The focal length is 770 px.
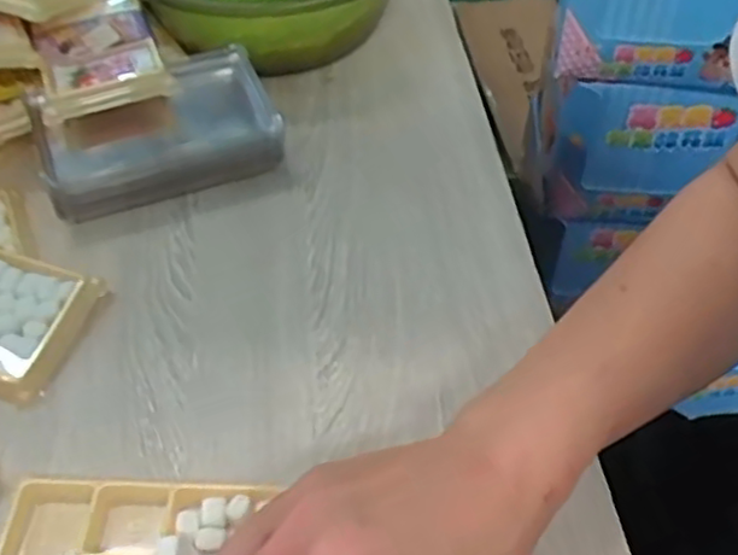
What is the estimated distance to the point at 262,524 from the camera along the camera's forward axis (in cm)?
28.4

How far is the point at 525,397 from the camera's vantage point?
29.9cm

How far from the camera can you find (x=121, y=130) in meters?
0.477

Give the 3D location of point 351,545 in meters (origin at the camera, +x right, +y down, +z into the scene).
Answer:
(-0.006, 0.087, 0.249)

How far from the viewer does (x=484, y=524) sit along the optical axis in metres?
0.264

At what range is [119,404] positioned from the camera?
0.383 metres

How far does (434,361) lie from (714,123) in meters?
0.305

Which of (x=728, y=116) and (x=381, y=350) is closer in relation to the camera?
(x=381, y=350)

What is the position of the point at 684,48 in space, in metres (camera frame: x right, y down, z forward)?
(0.207, -0.150, 0.507)

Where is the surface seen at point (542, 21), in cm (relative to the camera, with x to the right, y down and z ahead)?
(28.1, -41.6, 125.6)

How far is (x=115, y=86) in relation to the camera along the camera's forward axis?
45.8 centimetres

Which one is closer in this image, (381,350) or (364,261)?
(381,350)

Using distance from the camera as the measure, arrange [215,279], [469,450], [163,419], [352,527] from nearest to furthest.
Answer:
[352,527]
[469,450]
[163,419]
[215,279]

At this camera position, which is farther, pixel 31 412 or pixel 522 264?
pixel 522 264

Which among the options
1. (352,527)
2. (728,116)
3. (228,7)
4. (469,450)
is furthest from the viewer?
(728,116)

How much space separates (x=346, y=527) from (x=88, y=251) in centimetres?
27.3

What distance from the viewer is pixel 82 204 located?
1.504 feet

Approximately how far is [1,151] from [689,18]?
17.69 inches

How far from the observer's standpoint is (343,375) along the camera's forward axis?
1.292 ft

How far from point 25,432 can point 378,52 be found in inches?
13.94

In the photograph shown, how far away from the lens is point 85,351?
40.6 cm

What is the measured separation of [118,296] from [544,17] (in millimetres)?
1046

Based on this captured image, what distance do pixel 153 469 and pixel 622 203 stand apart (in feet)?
1.373
